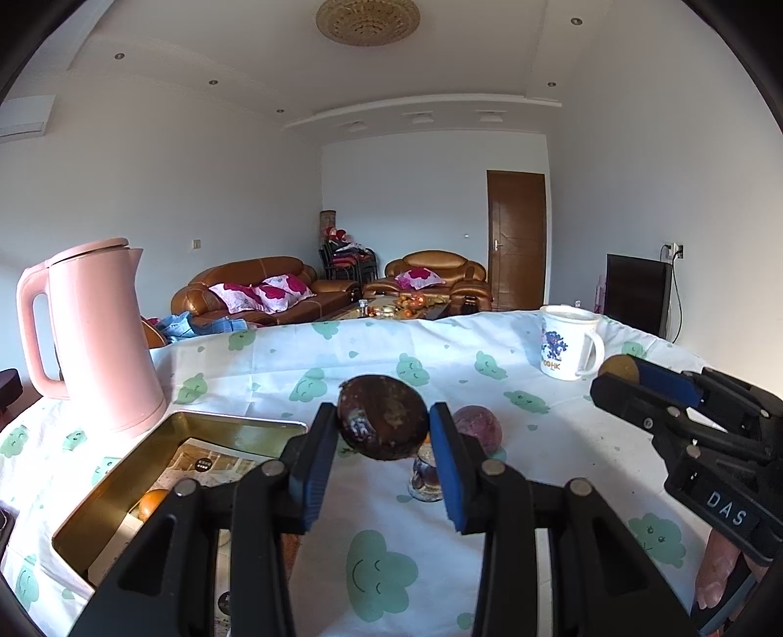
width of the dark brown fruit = 3.6 cm.
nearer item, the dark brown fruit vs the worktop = The dark brown fruit.
